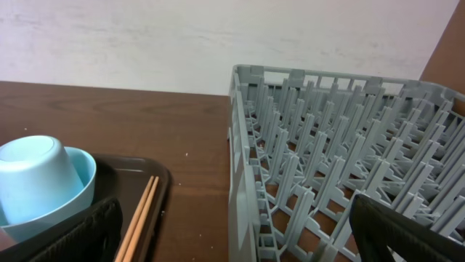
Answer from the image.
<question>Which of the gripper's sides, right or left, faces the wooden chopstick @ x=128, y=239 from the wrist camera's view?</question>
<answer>Left</answer>
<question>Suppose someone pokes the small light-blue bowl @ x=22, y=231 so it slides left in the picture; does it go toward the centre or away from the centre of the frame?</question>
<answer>Away from the centre</answer>
